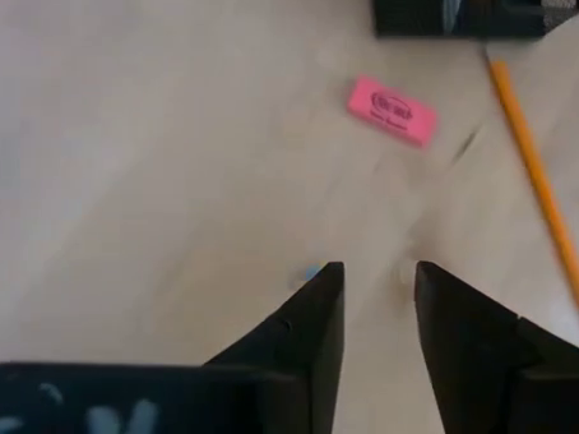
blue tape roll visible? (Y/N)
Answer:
N.
